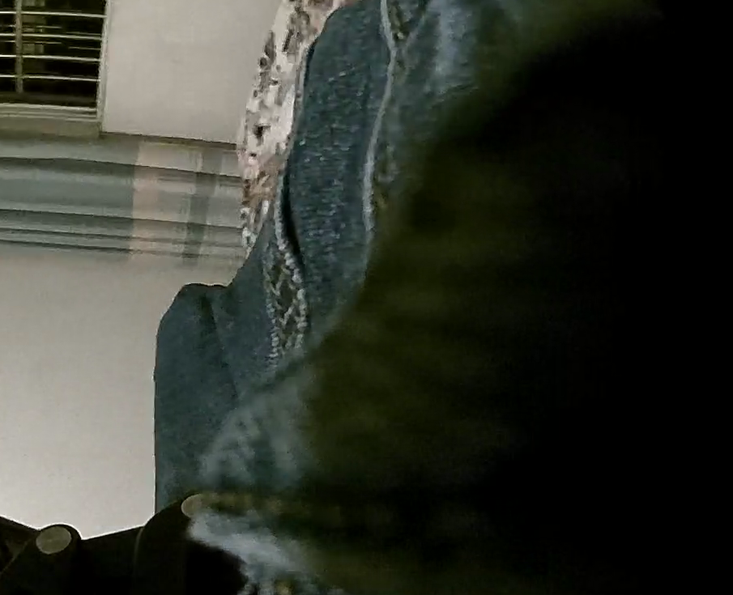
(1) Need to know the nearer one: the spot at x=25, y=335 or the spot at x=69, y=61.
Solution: the spot at x=69, y=61
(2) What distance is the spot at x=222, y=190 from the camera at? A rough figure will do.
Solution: 6ft
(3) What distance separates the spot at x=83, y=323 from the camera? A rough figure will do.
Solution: 6ft
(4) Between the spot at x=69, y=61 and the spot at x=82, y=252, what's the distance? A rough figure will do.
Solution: 3ft
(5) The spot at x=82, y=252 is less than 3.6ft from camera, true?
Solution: nope
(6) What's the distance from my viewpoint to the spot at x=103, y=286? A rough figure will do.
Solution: 6ft
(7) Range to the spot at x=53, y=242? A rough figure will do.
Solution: 6ft
